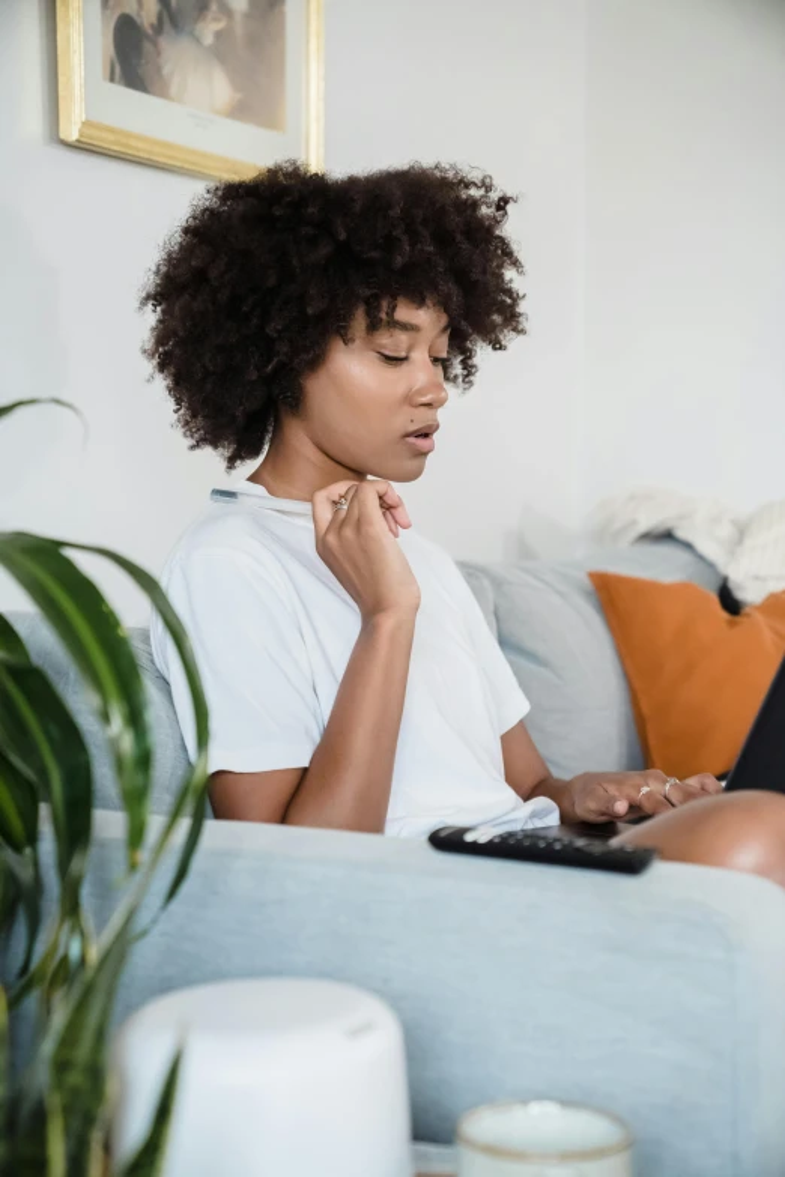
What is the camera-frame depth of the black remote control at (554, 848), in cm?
90.6
